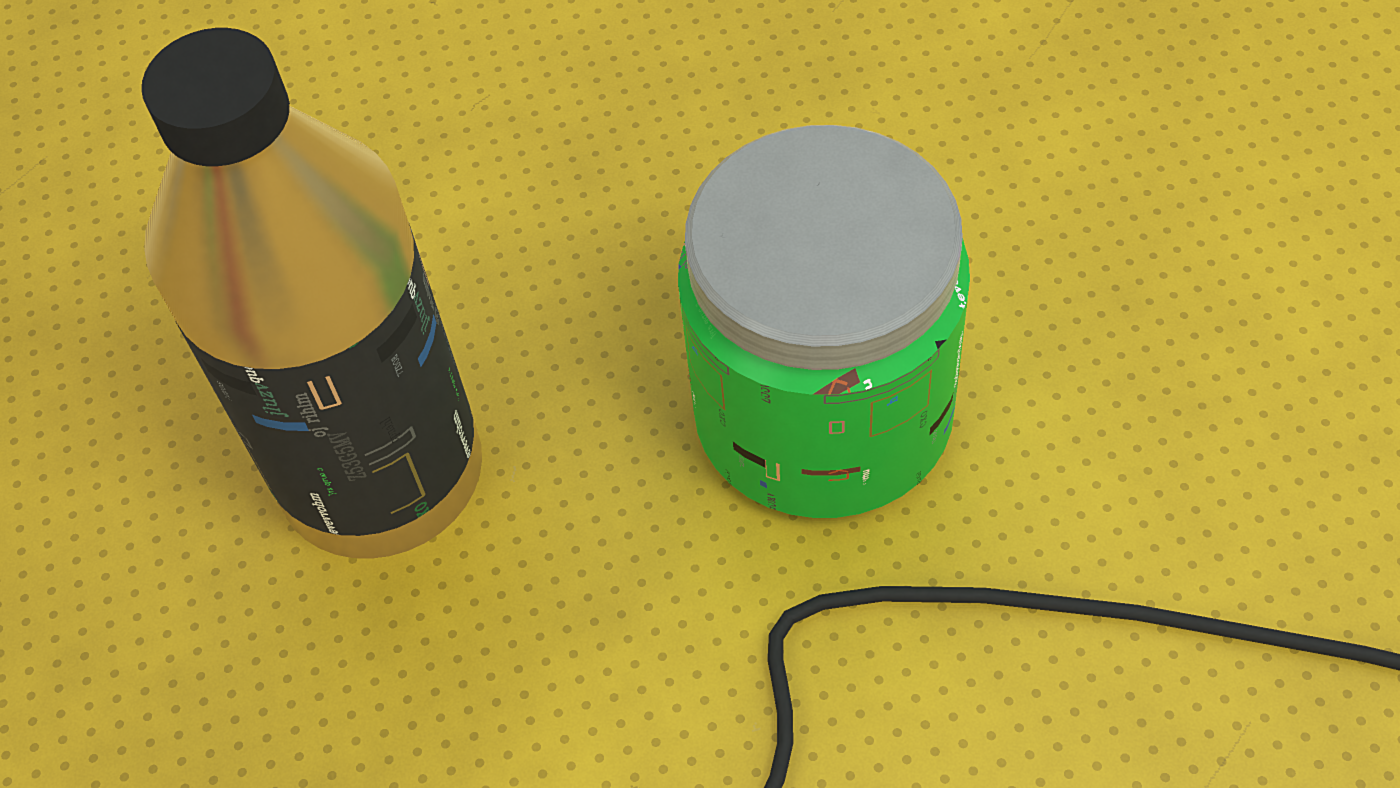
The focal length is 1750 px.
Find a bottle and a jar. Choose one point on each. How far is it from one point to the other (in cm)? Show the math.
Bottle: pixel (305, 303), depth ≈ 41.8 cm
Jar: pixel (824, 318), depth ≈ 44.4 cm
Offset in the image plane ≈ 12.6 cm
Depth offset = 44.4 - 41.8 = 2.6 cm
Total distance = √(offset in the image plane² + depth offset²) = √(12.6² + 2.6²) = 12.9 cm
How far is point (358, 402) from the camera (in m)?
0.455
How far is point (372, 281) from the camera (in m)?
0.427
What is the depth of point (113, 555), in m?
0.529
